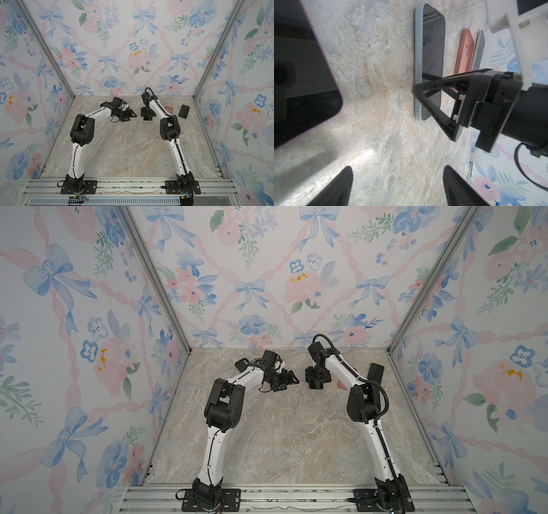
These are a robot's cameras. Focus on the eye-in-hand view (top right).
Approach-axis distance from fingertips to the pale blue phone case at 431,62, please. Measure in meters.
About 0.123 metres.
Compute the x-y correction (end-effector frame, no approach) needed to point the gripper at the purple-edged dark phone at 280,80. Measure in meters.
0.067 metres left, 0.070 metres up.
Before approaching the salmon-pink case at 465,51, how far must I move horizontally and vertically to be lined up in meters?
0.180 metres right, 0.071 metres up.
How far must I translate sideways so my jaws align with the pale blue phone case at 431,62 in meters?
0.053 metres right.
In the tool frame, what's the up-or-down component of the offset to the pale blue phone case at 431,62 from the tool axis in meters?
0.064 metres up.
